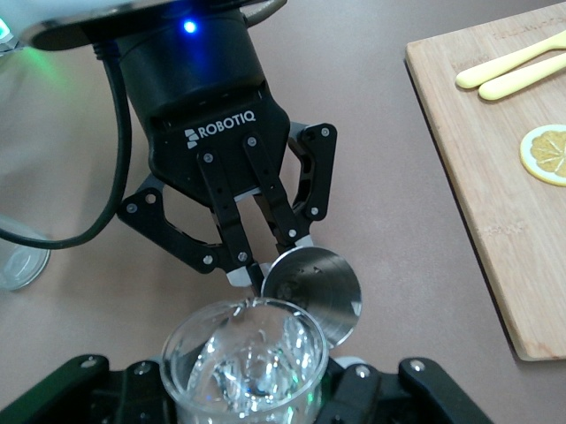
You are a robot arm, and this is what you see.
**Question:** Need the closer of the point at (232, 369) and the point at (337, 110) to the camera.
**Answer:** point at (232, 369)

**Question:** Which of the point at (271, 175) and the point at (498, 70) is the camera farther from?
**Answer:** point at (498, 70)

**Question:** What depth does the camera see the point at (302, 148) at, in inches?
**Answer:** 7.6

